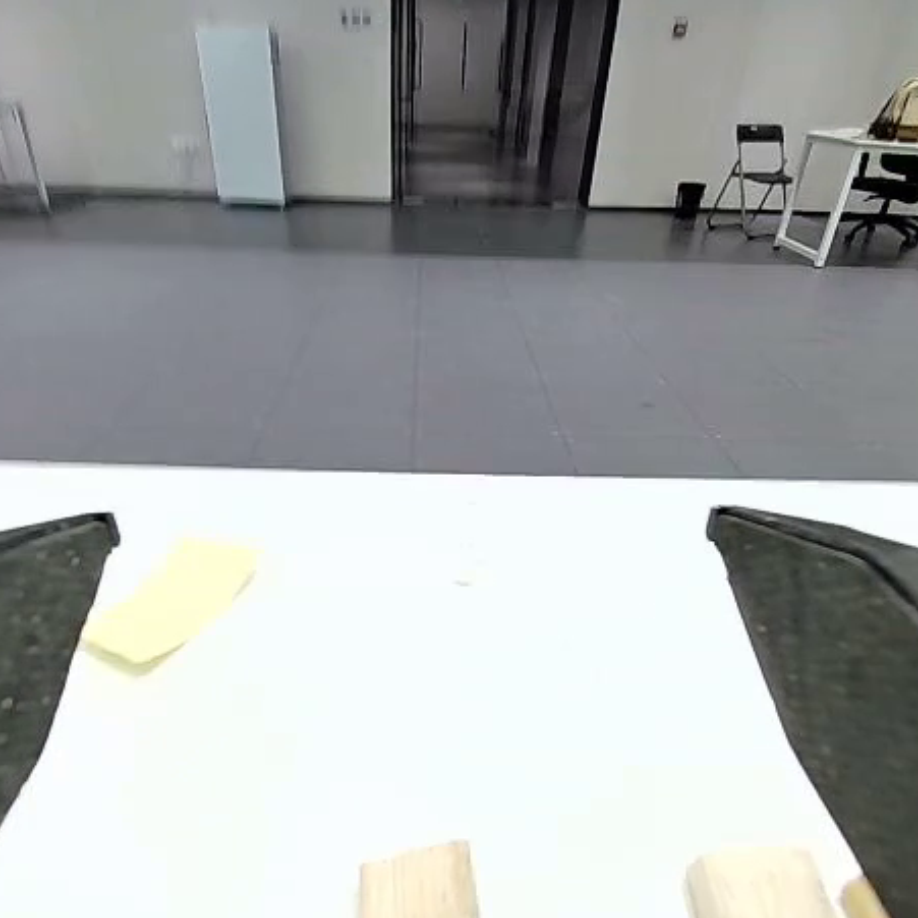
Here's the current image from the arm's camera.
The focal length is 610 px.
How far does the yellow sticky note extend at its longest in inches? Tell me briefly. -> Probably 3.4 inches.
